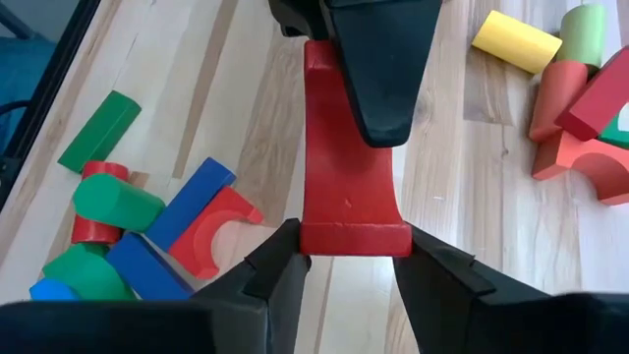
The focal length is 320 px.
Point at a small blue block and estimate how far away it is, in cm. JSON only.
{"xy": [212, 176], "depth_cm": 24.5}
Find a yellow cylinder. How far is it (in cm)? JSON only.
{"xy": [507, 38], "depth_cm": 25.8}
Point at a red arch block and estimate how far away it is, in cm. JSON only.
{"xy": [595, 157], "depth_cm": 22.5}
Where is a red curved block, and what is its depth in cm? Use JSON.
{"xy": [352, 225], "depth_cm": 8.6}
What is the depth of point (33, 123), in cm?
28.2
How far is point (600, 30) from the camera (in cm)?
25.2
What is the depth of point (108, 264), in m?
0.230
